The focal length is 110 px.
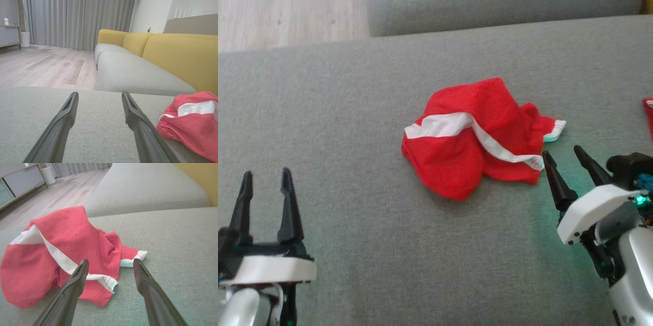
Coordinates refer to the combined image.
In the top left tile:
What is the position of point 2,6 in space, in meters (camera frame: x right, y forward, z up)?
(-2.163, 2.021, 1.548)

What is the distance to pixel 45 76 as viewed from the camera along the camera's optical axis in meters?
1.292

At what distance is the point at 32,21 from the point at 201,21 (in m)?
3.849

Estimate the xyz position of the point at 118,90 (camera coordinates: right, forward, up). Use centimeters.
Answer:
(4.7, 59.5, -4.8)

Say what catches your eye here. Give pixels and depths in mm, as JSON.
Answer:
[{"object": "yellow backrest", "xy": [192, 58], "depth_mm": 836}]

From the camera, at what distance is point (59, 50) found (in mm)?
2912

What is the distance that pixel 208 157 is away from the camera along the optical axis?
0.174m

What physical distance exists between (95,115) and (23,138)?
154 mm

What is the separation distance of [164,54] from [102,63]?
25.01 inches

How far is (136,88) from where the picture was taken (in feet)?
1.980

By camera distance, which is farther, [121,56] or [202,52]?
[121,56]

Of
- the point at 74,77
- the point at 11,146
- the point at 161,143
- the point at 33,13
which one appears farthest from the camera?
the point at 33,13

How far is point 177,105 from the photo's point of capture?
0.253m

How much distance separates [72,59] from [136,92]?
1.904m

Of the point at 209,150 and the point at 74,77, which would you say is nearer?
the point at 209,150

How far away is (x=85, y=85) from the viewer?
4.149 feet

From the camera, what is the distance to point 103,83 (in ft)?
2.553

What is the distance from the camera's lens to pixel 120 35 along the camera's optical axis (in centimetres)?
268.3
